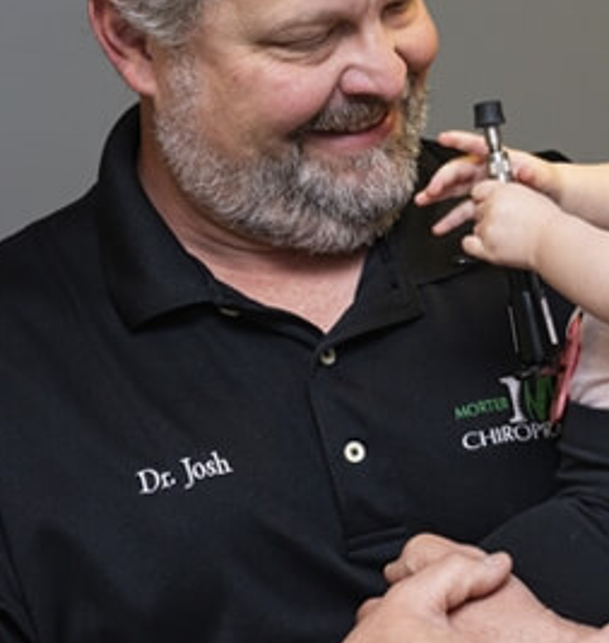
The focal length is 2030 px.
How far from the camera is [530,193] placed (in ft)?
4.75

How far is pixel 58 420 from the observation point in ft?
5.33

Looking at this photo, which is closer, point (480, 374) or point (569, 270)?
point (569, 270)

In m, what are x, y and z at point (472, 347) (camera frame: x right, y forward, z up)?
(0.14, 1.69, -0.02)

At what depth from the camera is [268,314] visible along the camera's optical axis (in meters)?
1.66

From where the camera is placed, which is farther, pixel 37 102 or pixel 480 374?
pixel 37 102

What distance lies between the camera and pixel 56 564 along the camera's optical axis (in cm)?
159

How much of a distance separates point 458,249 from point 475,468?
21 centimetres

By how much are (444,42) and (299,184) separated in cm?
132

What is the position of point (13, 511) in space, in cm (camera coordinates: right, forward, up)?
(-23, 159, -15)

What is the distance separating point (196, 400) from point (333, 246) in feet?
0.56

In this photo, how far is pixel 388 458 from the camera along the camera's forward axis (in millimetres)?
1622

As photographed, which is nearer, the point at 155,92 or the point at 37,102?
the point at 155,92

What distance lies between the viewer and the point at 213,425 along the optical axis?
63.7 inches

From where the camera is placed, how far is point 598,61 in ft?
9.75

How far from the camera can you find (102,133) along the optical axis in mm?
2812

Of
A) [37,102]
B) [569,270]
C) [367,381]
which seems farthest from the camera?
[37,102]

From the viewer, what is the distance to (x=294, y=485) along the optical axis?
161cm

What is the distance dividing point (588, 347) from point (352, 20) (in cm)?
33

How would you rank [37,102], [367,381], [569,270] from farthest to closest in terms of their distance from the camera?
1. [37,102]
2. [367,381]
3. [569,270]

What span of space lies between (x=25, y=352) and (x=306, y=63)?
33 cm

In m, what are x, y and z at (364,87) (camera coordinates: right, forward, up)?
(0.05, 1.62, 0.19)

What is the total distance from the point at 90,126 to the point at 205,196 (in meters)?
1.15
